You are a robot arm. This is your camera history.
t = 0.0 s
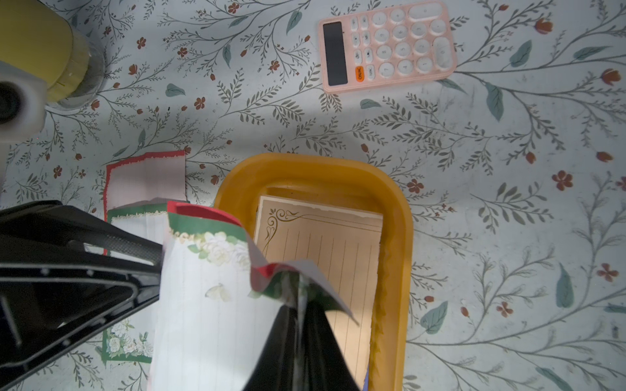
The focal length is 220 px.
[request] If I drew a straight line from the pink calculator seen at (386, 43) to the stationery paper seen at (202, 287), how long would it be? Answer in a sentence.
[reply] distance from the pink calculator seen at (386, 43) to the stationery paper seen at (202, 287) is roughly 11.0 inches
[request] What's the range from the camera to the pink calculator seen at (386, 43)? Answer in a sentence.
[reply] Seen from the camera, the pink calculator seen at (386, 43) lies at a depth of 9.6 inches.
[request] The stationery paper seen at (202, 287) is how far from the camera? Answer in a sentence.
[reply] The z-distance from the camera to the stationery paper seen at (202, 287) is 4.4 inches.
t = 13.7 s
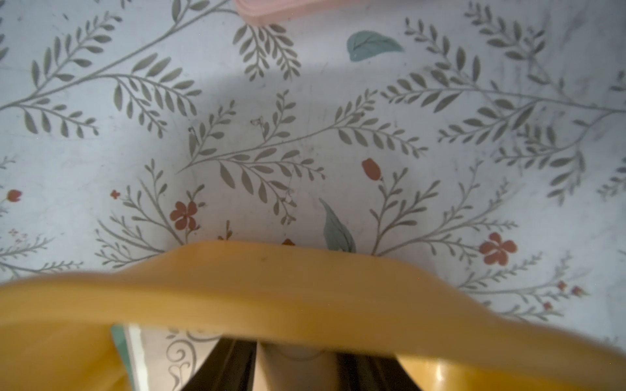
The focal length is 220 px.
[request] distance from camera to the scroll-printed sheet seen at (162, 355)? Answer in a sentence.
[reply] The camera sees the scroll-printed sheet seen at (162, 355) at a depth of 4.2 inches.
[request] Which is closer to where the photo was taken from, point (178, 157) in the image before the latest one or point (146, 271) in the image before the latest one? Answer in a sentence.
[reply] Of point (146, 271) in the image before the latest one and point (178, 157) in the image before the latest one, the one nearer the lens is point (146, 271) in the image before the latest one.
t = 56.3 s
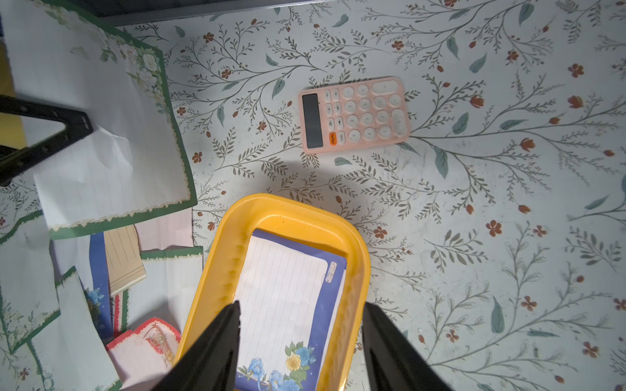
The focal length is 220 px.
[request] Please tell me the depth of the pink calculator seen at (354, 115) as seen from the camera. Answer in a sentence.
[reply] The photo places the pink calculator seen at (354, 115) at a depth of 11.4 inches.
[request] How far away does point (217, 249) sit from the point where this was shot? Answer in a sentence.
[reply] The estimated depth of point (217, 249) from the camera is 9.4 inches.
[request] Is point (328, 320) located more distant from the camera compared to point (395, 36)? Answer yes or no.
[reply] No.
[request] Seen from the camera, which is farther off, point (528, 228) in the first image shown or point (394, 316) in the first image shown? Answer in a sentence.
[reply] Of point (528, 228) in the first image shown and point (394, 316) in the first image shown, the more distant from the viewpoint is point (528, 228) in the first image shown.
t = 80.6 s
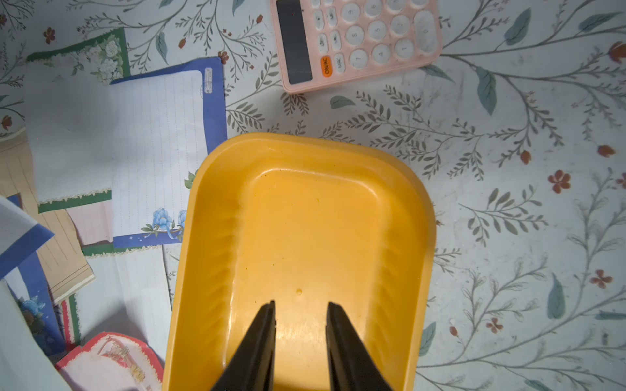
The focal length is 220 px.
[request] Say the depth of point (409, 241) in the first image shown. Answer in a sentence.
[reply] The distance between the lens and point (409, 241) in the first image shown is 6.4 inches.
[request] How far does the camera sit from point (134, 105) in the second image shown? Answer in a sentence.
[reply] The depth at point (134, 105) in the second image shown is 3.9 inches.
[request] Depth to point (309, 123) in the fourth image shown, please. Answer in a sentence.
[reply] Looking through the camera, point (309, 123) in the fourth image shown is about 8.3 inches away.
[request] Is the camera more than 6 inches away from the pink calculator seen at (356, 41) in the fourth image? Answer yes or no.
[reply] Yes.
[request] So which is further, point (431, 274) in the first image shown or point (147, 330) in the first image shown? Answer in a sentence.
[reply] For point (431, 274) in the first image shown versus point (147, 330) in the first image shown, the deeper object is point (147, 330) in the first image shown.
